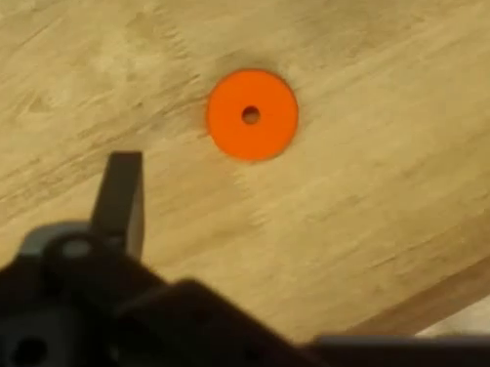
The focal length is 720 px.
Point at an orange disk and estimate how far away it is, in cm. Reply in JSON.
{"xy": [255, 110], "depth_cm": 30.0}
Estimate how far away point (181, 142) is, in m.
0.300
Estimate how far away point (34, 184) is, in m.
0.300
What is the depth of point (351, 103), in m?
0.301
